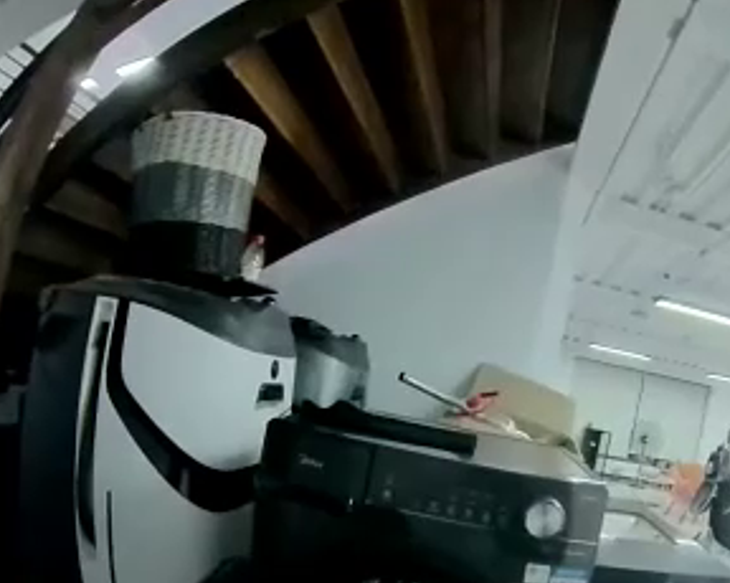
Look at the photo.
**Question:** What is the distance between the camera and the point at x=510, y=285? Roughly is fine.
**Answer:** 198 centimeters.

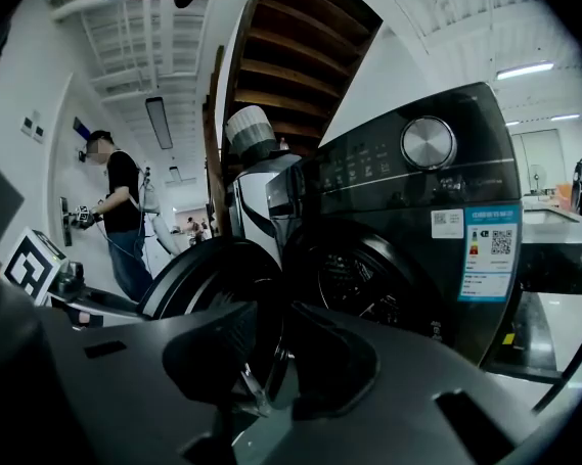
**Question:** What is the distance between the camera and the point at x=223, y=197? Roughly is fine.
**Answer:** 169 centimeters.

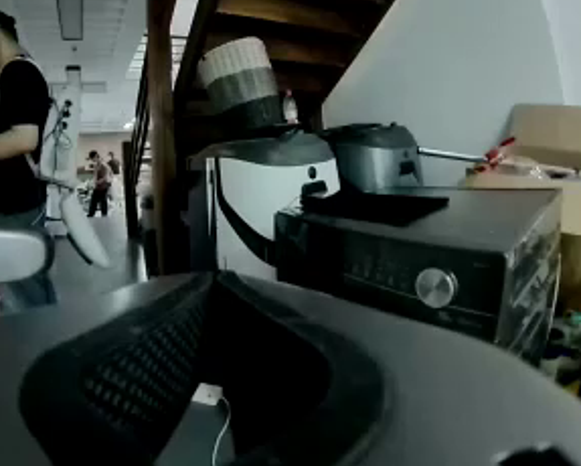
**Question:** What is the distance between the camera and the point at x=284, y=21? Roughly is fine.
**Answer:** 146 centimeters.

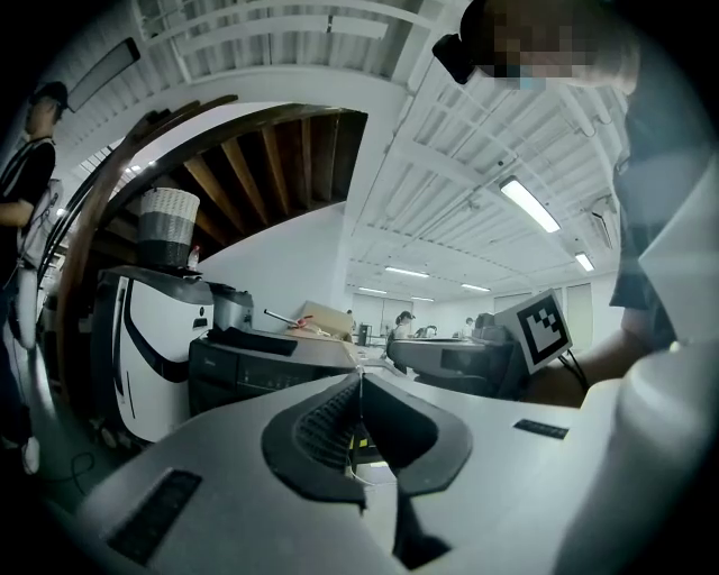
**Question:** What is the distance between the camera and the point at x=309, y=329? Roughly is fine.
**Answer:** 131 centimeters.

